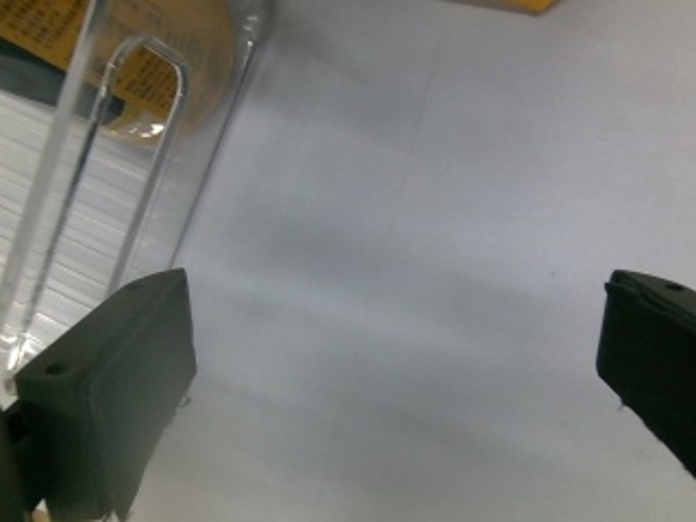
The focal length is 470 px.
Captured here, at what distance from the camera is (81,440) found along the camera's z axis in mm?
60

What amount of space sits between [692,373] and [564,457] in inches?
4.07

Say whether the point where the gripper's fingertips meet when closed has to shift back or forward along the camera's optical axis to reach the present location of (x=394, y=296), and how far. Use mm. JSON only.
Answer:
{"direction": "forward", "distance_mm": 49}

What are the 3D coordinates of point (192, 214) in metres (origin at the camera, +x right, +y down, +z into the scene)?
(-0.055, -0.016, 0.166)

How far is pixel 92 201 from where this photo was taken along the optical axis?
0.169 m

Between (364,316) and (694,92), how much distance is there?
0.125 metres

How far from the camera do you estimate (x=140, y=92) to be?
0.393ft

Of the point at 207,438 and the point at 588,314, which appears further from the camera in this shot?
the point at 207,438

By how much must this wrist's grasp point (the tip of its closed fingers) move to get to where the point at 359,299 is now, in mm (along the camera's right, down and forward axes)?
(-6, 7, 51)

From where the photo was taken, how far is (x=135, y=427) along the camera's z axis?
0.072 meters

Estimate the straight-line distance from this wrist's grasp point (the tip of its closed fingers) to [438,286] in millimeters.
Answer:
51

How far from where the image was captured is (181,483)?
0.180 meters

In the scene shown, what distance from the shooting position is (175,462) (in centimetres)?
17.9

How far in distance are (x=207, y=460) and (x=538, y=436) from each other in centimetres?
12.0

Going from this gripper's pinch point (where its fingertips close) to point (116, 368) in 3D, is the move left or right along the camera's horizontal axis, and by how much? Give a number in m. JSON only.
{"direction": "left", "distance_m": 0.043}

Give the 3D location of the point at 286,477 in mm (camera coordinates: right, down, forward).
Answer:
(-23, 80, 174)

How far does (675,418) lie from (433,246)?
0.091 m

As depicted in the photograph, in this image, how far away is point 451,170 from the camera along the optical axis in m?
0.154

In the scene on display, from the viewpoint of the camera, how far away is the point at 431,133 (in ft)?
0.504

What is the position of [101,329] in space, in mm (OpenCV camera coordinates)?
(-38, 10, 72)

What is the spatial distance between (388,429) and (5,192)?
6.42 inches

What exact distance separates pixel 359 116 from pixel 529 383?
106 mm

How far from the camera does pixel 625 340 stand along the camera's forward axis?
0.087 meters
